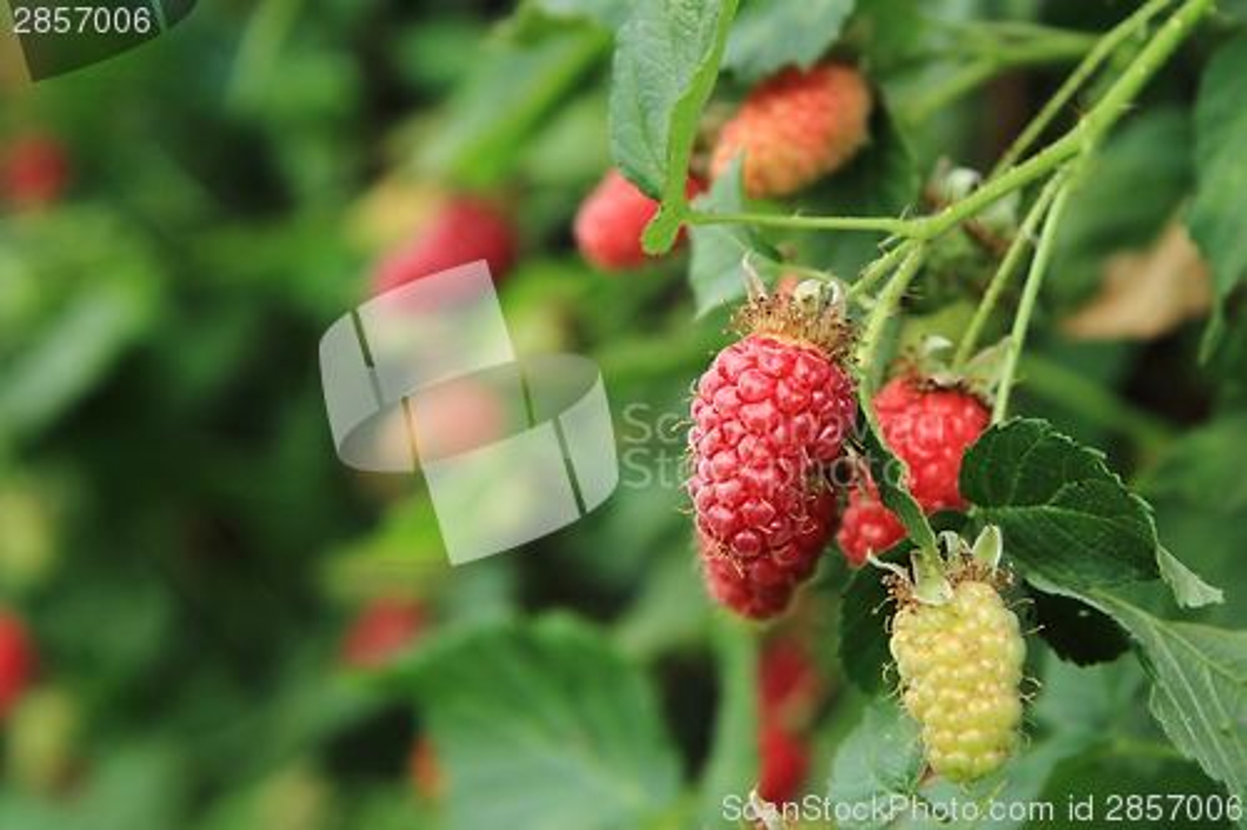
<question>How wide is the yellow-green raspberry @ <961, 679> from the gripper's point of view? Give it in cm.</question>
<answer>1.6</answer>
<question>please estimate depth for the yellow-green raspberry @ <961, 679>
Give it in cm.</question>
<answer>34.9</answer>
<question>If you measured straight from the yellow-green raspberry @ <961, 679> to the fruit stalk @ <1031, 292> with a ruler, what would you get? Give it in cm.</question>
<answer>6.1</answer>
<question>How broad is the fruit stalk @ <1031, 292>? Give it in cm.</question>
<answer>0.2</answer>
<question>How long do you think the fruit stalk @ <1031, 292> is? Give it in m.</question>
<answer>0.038</answer>
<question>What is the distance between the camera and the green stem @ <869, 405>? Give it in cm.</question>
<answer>35.9</answer>
